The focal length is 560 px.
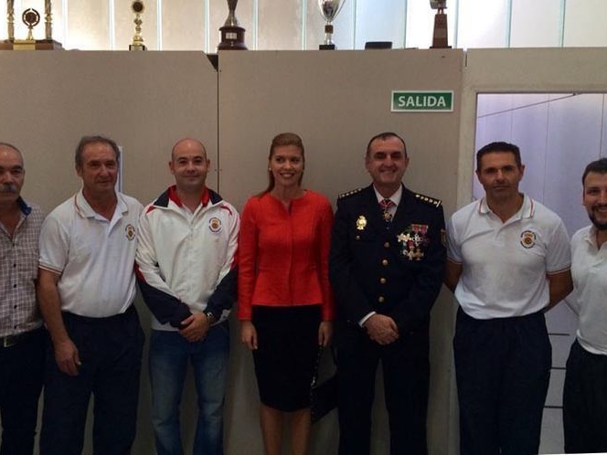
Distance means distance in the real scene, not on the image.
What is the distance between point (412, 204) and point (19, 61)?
2168 mm

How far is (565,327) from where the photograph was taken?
4.79 m

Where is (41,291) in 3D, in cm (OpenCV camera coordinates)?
(-111, 27, 234)

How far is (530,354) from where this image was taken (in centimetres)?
237

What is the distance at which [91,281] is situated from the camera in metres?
2.38

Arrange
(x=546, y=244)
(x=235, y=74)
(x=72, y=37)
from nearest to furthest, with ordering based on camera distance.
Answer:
(x=546, y=244)
(x=235, y=74)
(x=72, y=37)

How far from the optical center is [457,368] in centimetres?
253

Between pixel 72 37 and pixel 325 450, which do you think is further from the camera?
pixel 72 37

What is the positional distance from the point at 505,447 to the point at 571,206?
9.21ft

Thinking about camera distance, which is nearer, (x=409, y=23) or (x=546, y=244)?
(x=546, y=244)

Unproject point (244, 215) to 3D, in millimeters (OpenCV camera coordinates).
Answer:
(-279, -58, 2624)

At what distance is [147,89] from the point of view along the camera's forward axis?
114 inches

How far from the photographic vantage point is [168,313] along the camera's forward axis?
2449 millimetres

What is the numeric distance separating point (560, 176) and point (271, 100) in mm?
3090

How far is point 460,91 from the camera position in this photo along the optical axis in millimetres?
2808

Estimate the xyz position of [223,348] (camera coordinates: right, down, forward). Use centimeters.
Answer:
(-39, 58, 267)

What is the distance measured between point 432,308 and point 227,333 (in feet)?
3.53

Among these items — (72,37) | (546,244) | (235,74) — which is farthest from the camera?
(72,37)

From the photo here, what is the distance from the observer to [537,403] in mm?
2398

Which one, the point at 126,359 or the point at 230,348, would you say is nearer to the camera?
the point at 126,359

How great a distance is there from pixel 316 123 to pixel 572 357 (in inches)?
62.6

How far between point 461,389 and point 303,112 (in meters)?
1.54

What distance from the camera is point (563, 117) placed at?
15.8 feet
